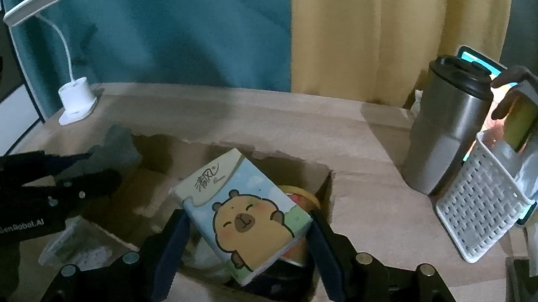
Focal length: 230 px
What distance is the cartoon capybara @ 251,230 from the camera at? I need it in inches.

4.0 in

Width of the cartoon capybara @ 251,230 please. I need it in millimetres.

34 mm

